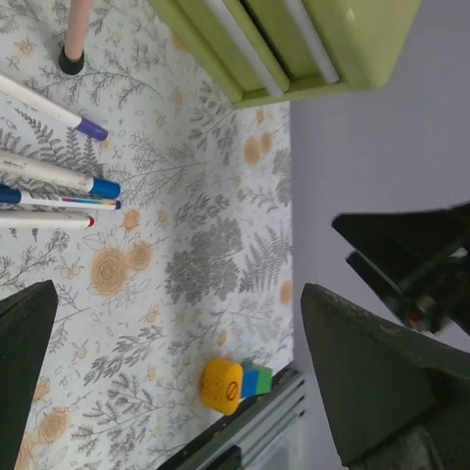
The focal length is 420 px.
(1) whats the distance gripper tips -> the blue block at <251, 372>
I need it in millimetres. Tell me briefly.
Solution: My estimate: 439 mm.
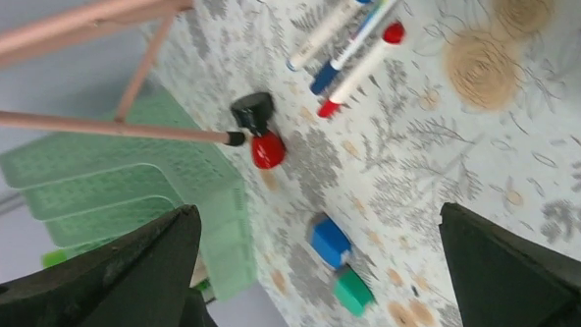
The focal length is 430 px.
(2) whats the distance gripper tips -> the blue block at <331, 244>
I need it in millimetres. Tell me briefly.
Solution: My estimate: 296 mm.
